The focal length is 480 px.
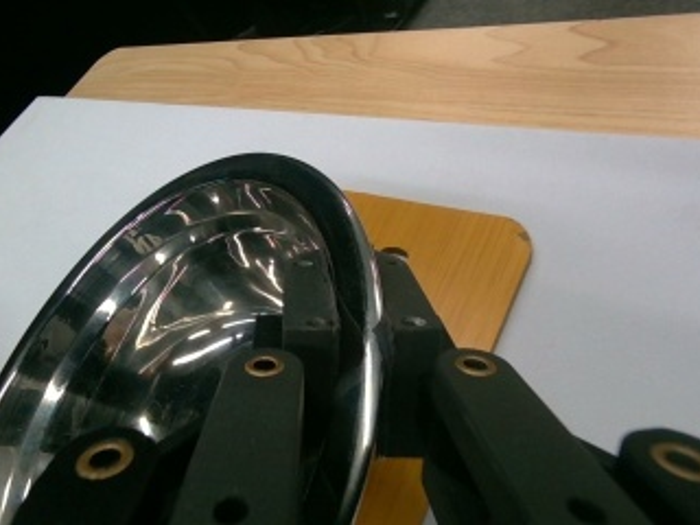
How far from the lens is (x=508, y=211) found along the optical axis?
0.573ft

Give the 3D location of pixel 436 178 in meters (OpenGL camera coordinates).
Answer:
(0.034, 0.034, -0.194)

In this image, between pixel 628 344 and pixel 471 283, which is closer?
pixel 628 344

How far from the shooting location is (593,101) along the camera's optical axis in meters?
0.216

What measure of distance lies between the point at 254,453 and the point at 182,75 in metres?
0.391

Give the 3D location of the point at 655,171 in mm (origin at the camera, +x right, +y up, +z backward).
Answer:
(98, 29, -163)

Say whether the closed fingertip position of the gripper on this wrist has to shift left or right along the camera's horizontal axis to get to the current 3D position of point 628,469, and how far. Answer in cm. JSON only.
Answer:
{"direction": "right", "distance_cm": 3.5}

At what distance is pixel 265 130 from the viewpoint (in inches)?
10.07

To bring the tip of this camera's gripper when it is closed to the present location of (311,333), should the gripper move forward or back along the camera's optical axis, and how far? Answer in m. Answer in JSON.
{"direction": "back", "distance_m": 0.036}

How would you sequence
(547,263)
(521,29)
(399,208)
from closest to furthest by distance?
(547,263) → (399,208) → (521,29)

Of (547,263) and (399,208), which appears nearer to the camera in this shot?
(547,263)

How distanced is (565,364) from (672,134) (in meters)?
0.113

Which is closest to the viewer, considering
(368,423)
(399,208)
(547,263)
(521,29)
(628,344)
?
(368,423)

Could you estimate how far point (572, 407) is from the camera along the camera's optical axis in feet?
0.442

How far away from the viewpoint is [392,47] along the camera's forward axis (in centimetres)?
29.1

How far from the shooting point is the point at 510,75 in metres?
0.242

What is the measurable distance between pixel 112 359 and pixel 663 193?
0.193 m

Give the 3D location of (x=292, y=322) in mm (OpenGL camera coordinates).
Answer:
(-10, -10, -78)

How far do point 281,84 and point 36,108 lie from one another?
0.884 feet

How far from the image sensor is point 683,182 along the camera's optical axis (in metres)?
0.158

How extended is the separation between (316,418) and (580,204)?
129 mm

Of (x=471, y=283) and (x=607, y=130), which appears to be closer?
(x=471, y=283)

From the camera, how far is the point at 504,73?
0.245 metres

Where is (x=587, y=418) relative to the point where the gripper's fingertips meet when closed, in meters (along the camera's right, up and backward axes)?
(0.065, -0.035, -0.019)

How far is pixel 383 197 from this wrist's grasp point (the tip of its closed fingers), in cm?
8.8

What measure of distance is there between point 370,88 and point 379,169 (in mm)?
92

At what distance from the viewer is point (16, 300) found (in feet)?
0.844
